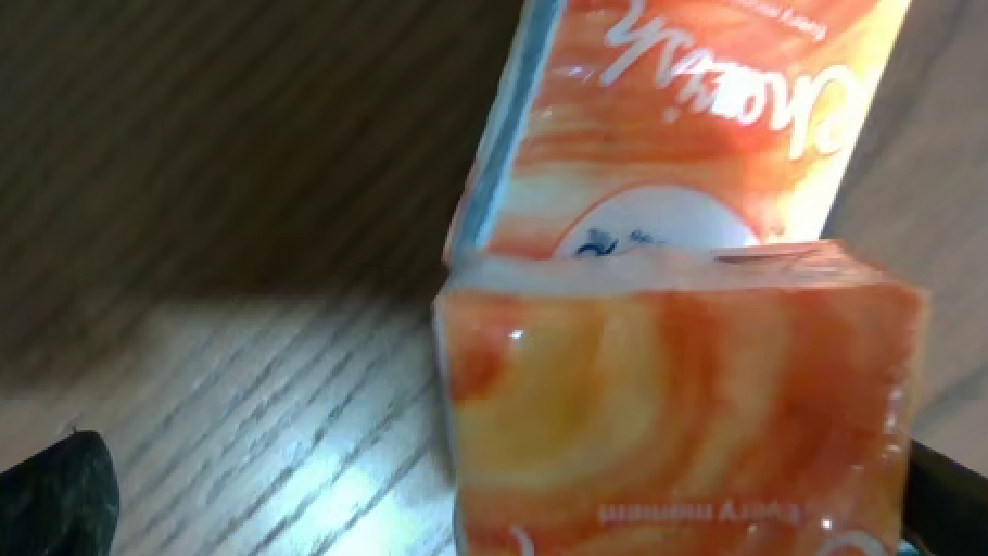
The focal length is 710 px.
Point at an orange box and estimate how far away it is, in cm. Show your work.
Location: (685, 383)
Edges: (453, 436), (909, 432)
Apparent span = sqrt((909 - 453)^2 + (436 - 432)^2) = 456 px
Real span ≈ 4.8 cm
Distance = focal length * real span / apparent span = 710 * 4.8 / 456 = 7.5 cm
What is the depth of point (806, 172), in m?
0.10
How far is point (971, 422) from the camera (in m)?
0.15
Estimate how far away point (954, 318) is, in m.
0.14
